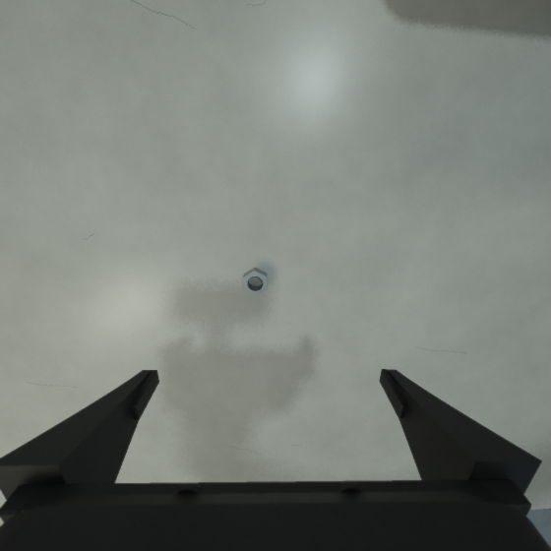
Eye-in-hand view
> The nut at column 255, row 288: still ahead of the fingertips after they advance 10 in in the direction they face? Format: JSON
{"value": false}
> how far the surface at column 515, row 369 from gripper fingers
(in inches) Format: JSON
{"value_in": 11.1}
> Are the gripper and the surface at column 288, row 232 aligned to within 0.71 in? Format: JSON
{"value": false}
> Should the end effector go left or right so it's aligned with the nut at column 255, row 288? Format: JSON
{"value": "left"}
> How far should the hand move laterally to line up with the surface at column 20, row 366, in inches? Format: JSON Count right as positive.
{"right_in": -9.2}
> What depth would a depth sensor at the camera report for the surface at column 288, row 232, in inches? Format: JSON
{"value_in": 8.4}
